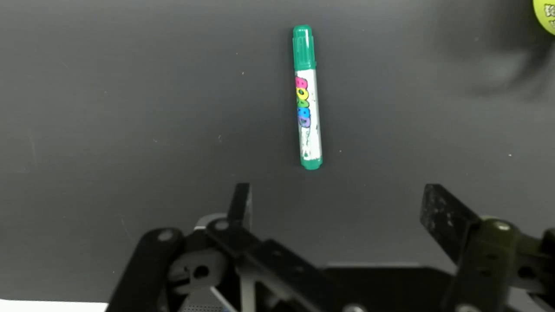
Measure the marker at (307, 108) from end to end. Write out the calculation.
Actual size ~ 12.2 cm
Opposite edges: (302, 25), (312, 169)
Apparent size = sqrt((312 - 302)**2 + (169 - 25)**2) = 144 px
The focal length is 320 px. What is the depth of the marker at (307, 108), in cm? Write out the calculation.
Distance from the camera = focal length * actual size / apparent size = 320 * 12.2 / 144 = 27.1 cm
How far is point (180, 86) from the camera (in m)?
0.275
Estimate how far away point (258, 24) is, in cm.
25.7
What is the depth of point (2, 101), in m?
0.275
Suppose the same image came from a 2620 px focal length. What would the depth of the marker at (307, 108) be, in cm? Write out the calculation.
Distance from the camera = focal length * actual size / apparent size = 2620 * 12.2 / 144 = 222.0 cm
